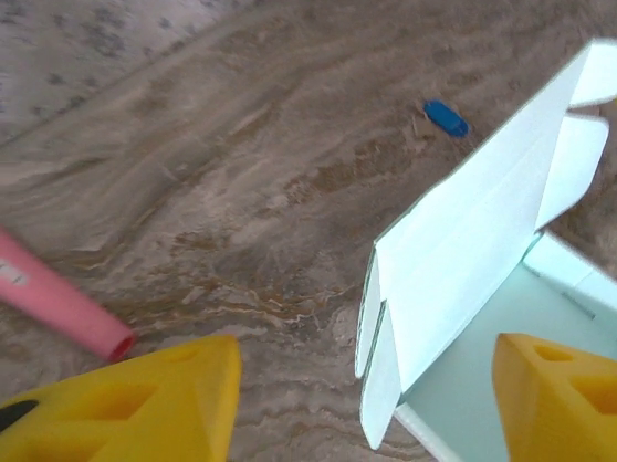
**Question:** A curtain drawn sideways across the camera's view hides the pink tube sooner than the lid. Was it drawn from the left or right? Answer in JSON.
**Answer:** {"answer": "left"}

**Question:** In standard pixel coordinates, does the lid have a larger x-coordinate than the pink tube? Answer in JSON.
**Answer:** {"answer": "yes"}

